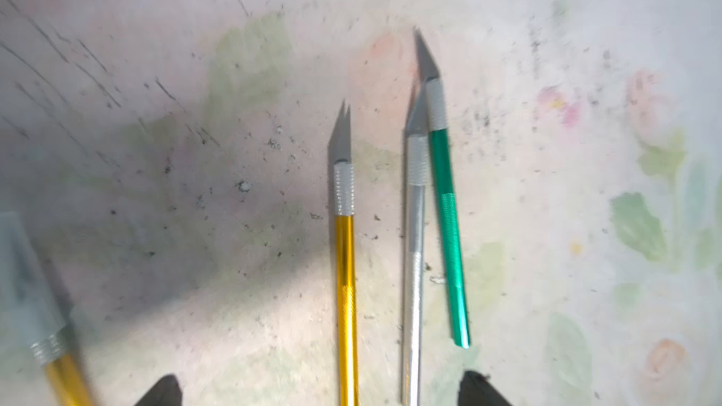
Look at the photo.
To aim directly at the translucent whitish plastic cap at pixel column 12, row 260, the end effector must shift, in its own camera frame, up.
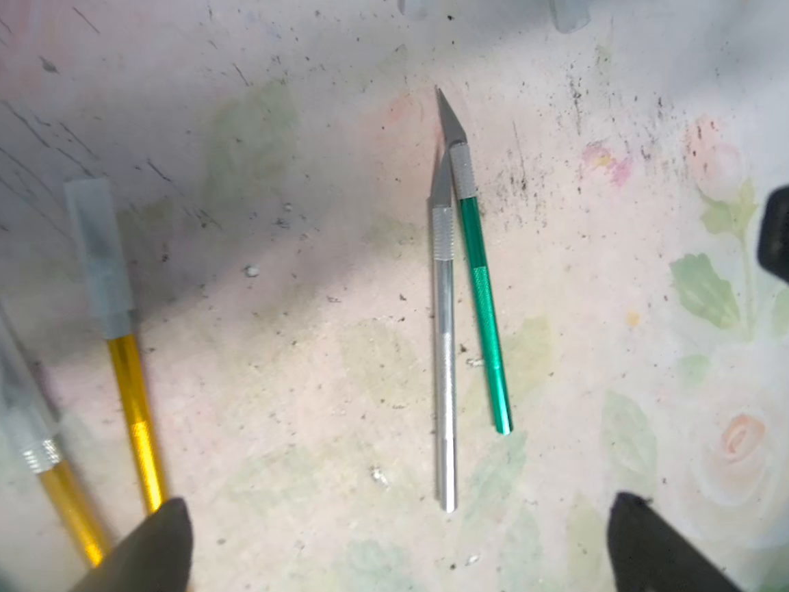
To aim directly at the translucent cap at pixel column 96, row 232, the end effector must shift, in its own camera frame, up.
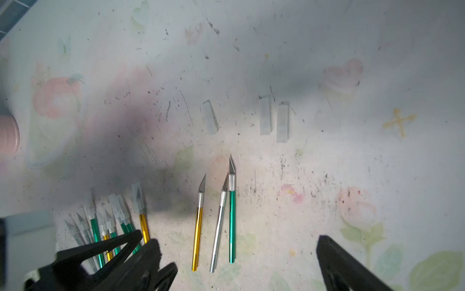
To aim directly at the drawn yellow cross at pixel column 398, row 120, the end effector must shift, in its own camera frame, up.
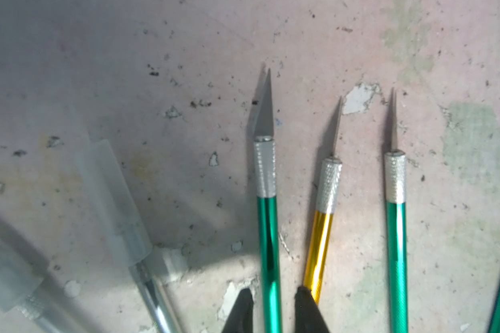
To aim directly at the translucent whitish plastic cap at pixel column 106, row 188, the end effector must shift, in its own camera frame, up.
